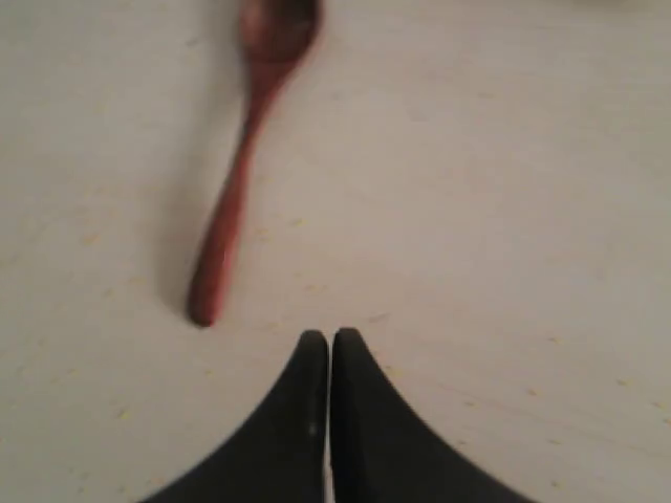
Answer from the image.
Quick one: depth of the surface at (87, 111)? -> 26.3 centimetres
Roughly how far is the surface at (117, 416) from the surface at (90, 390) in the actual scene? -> 1.8 centimetres
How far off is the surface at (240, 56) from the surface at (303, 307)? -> 13.1 centimetres
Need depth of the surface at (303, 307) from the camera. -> 24.2 centimetres
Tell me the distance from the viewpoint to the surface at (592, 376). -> 23.0 centimetres
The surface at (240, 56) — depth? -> 26.3 centimetres
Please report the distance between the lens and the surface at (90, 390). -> 24.0 centimetres
